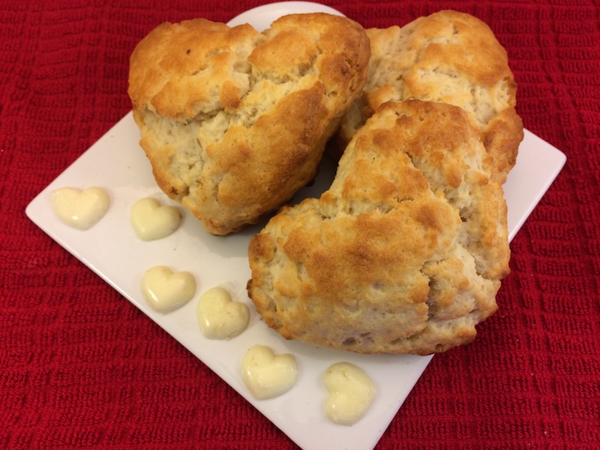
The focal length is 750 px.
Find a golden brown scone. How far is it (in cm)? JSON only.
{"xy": [390, 240], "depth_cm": 20.9}
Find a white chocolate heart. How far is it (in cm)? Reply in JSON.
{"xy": [347, 393], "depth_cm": 23.2}
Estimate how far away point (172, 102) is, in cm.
23.0
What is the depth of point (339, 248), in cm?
21.2
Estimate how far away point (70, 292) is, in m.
0.262
